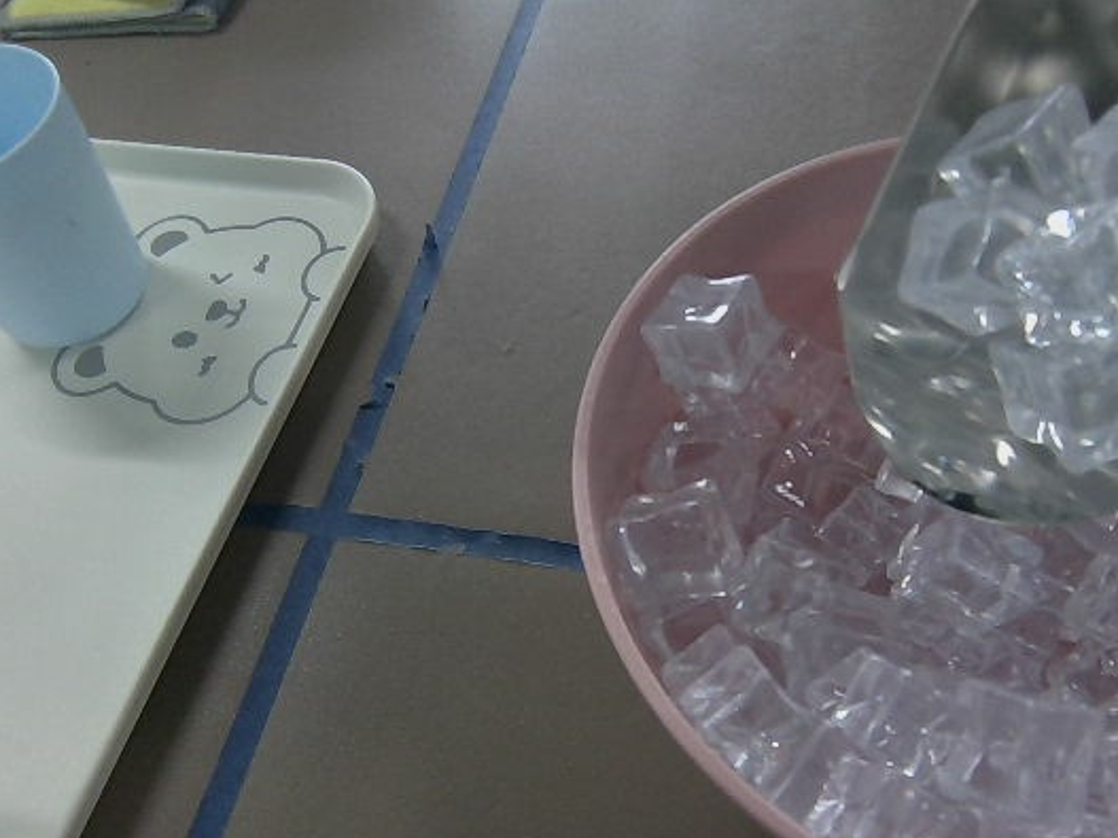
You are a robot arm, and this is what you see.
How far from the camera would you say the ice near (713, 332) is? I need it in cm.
The camera is 24.5 centimeters from the ice near (713, 332).
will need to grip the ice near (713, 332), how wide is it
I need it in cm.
Roughly 3.1 centimeters.
